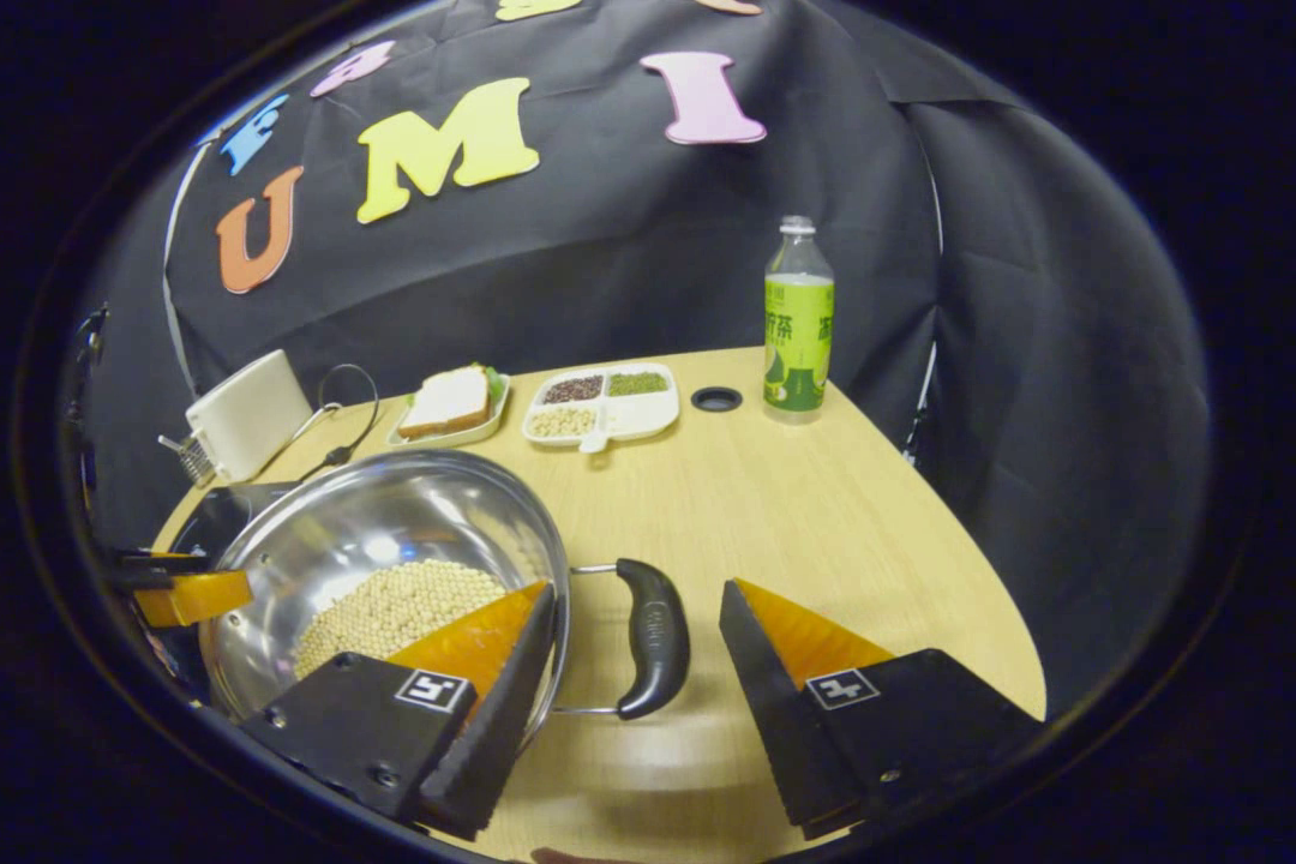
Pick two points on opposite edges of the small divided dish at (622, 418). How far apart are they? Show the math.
Physical span ≈ 16.6 cm
Edge pixels: (523, 419), (678, 397)
Span in the image = sqrt((678 - 523)^2 + (419 - 397)^2) = 157 px
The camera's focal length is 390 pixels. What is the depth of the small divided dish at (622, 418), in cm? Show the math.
Distance from the camera = focal length * physical span / span in the image = 390 * 16.6 / 157 = 41.2 cm
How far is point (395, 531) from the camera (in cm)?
23.9
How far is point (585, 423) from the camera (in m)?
0.383
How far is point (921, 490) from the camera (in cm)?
23.8
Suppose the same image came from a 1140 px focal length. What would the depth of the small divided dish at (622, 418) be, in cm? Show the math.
Distance from the camera = focal length * physical span / span in the image = 1140 * 16.6 / 157 = 120.5 cm
